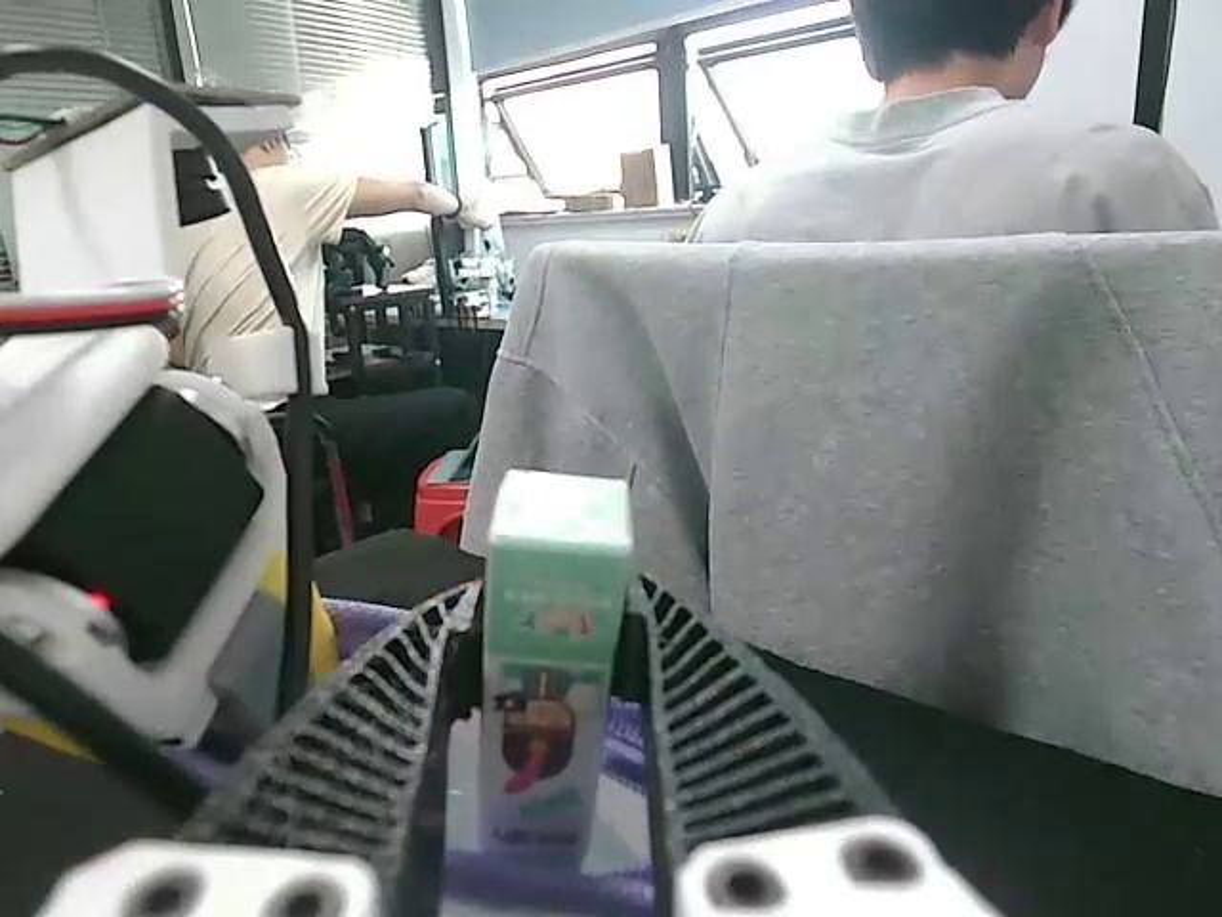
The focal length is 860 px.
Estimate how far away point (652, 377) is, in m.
0.56
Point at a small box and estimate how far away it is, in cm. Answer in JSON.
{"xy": [541, 648], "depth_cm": 11.8}
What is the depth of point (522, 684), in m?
0.12
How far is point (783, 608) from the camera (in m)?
0.51
